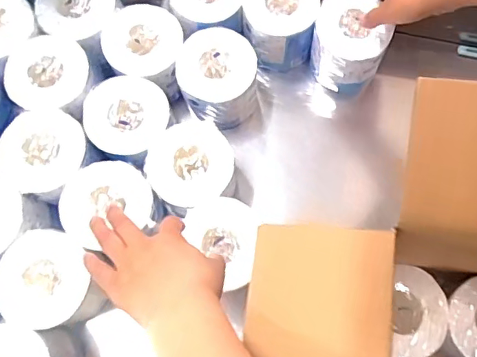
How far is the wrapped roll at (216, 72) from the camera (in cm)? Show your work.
Edge pixels: (220, 27), (220, 129)
Real size: about 13.5 cm
Apparent size = 129 - 27 = 102 px
Focal length: about 500 px
Depth = focal length * real size / apparent size = 500 * 13.5 / 102 = 66.2 cm
